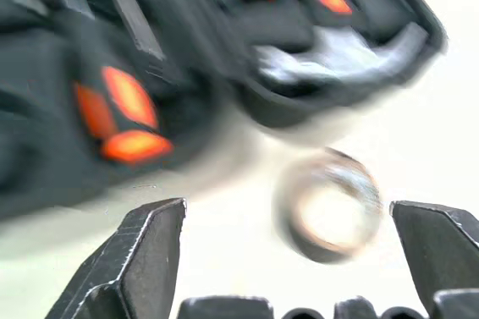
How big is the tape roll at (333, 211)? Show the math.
Actual size ≈ 5.3 cm
Endpoints: (296, 166), (362, 246)
Size in pixels = sqrt((362 - 296)^2 + (246 - 166)^2) = 104 px
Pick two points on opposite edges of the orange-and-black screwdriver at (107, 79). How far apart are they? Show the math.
Actual size ≈ 2.7 cm
Endpoints: (76, 95), (130, 68)
Size in pixels = sqrt((130 - 76)^2 + (95 - 68)^2) = 60 px
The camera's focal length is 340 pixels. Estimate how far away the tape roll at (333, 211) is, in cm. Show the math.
Distance from the camera = focal length * actual size / size in pixels = 340 * 5.3 / 104 = 17.3 cm
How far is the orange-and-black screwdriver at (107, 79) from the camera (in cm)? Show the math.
Distance from the camera = focal length * actual size / size in pixels = 340 * 2.7 / 60 = 15.3 cm
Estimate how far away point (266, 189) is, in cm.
16.9
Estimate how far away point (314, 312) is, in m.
0.056
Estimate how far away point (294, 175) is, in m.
0.176
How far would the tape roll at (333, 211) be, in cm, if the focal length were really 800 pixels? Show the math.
Distance from the camera = focal length * actual size / size in pixels = 800 * 5.3 / 104 = 40.8 cm
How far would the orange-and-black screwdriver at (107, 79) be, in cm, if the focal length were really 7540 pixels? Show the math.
Distance from the camera = focal length * actual size / size in pixels = 7540 * 2.7 / 60 = 339.3 cm
